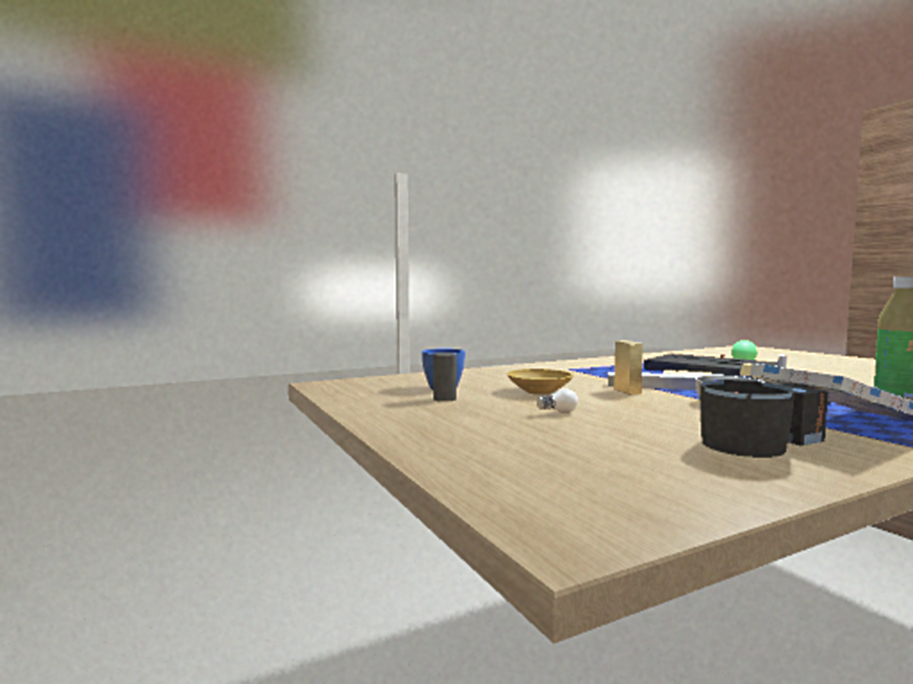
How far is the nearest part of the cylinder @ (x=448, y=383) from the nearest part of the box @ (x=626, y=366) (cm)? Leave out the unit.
24.8
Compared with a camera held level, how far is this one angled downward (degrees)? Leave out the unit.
6
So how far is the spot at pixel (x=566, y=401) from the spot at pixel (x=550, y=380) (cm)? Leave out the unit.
10.1
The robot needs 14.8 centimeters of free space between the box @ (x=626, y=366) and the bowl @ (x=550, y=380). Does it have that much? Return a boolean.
false
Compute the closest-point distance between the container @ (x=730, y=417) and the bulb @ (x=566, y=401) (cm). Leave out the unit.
15.1
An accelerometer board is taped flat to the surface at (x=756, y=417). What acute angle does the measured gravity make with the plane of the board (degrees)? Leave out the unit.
3
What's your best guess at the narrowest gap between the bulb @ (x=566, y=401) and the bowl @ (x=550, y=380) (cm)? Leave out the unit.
7.1
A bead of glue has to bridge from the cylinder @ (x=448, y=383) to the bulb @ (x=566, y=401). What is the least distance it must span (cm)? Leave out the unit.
12.7
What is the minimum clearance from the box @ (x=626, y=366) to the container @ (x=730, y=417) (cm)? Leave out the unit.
21.3
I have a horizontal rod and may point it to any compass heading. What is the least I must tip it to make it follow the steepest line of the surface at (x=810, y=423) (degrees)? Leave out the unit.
90
